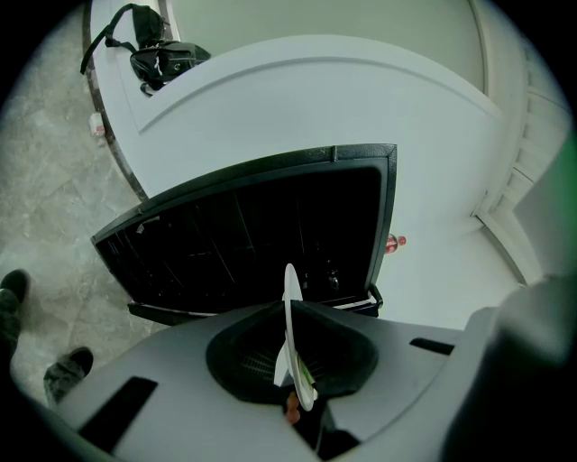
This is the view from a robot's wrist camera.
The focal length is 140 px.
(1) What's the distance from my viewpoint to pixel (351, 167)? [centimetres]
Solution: 18.2 cm
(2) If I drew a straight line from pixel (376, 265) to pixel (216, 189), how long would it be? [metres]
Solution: 0.357 m
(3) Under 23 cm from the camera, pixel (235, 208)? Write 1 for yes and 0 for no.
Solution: 0
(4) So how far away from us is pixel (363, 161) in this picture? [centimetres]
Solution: 17.7 cm
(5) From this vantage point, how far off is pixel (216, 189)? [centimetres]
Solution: 19.5 cm
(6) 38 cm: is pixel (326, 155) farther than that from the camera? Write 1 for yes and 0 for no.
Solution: 0
